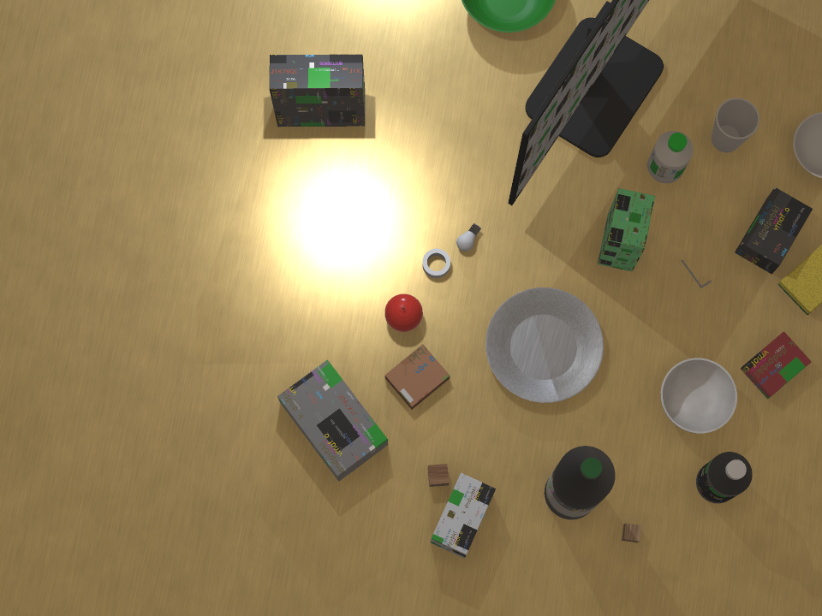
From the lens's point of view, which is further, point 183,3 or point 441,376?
point 183,3

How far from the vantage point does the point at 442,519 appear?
102.64 inches

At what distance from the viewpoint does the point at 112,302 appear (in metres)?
2.77

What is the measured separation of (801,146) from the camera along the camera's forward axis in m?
2.83

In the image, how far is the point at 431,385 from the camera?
106.67 inches

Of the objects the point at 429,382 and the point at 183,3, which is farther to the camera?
the point at 183,3

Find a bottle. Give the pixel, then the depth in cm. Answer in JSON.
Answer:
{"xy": [723, 477], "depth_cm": 256.3}

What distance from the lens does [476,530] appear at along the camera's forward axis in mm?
2604

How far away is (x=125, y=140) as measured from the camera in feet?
9.30

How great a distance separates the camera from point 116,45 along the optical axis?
9.429ft

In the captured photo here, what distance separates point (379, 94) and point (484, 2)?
0.825ft

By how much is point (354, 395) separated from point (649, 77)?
2.520ft

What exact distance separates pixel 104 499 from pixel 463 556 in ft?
1.96

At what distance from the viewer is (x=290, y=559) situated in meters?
2.67

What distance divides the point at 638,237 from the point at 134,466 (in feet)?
2.98

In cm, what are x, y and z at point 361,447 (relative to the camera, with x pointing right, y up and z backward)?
(-8.0, -22.6, -264.6)

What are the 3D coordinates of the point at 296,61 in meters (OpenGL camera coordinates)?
(-0.187, 0.404, -2.673)
